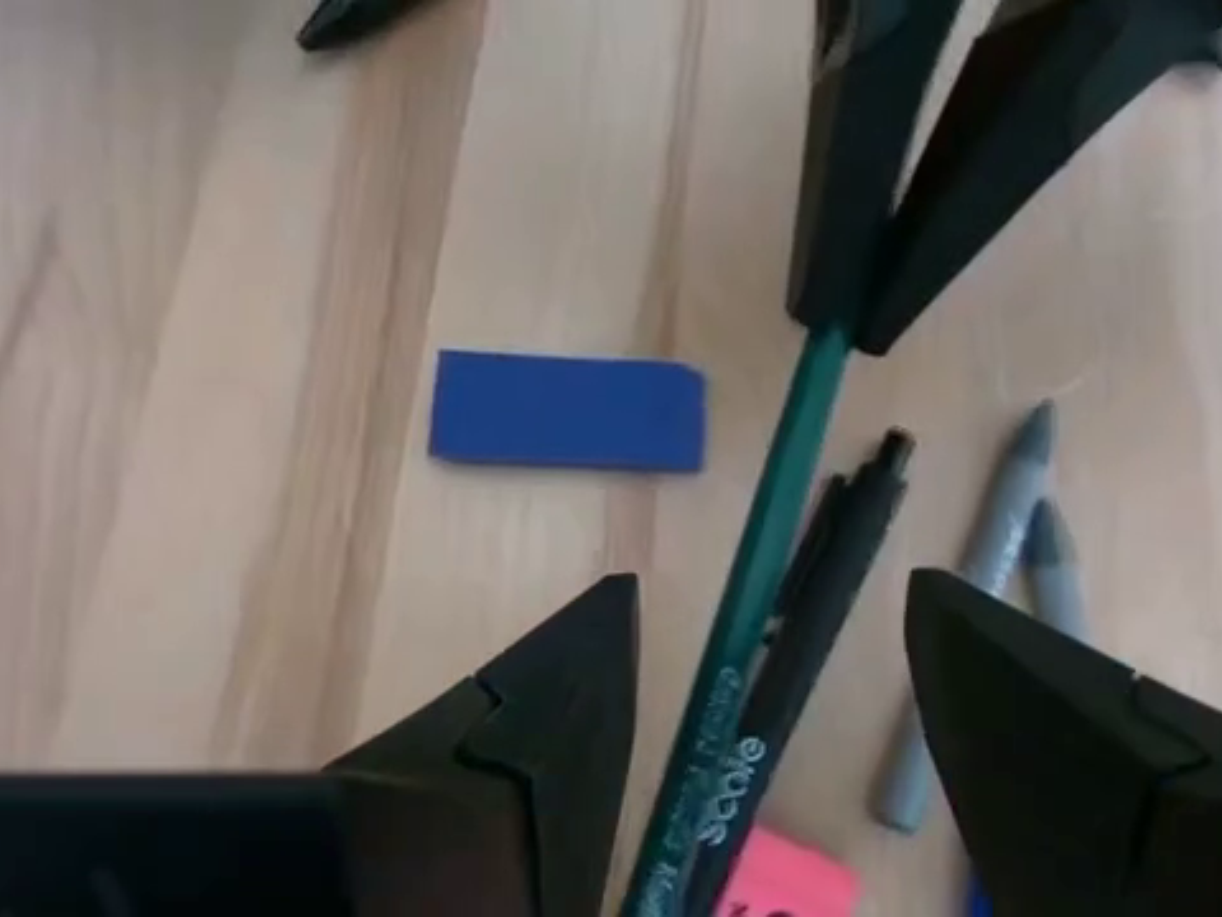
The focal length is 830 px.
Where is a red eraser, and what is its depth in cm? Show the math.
Pixel: (785, 880)
Opposite edges: (734, 872), (851, 872)
Size in pixels = 851 - 734 = 117 px
Physical size ≈ 2.0 cm
Depth = focal length * physical size / size in pixels = 830 * 2.0 / 117 = 14.2 cm
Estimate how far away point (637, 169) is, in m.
0.172
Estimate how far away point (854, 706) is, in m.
0.150
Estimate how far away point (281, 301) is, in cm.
15.4
